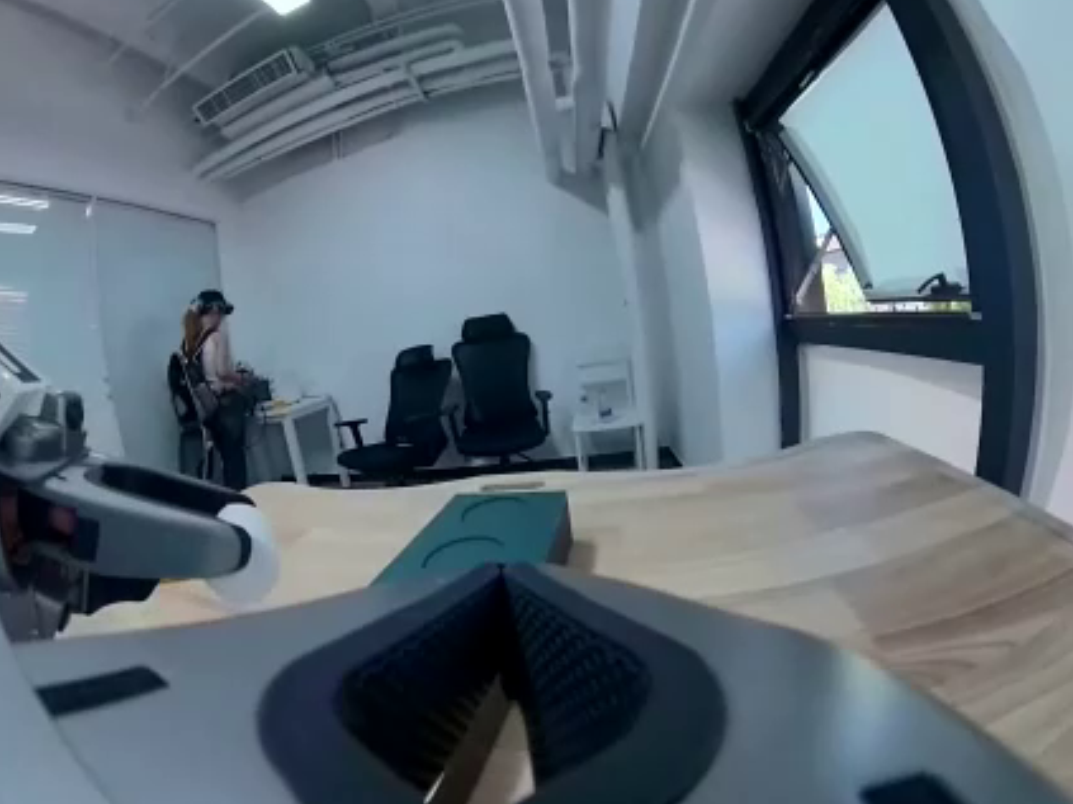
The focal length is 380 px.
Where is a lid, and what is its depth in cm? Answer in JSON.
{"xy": [483, 538], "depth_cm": 37.2}
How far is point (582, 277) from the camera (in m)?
2.474
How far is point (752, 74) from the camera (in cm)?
99.9
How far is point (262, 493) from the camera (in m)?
0.800
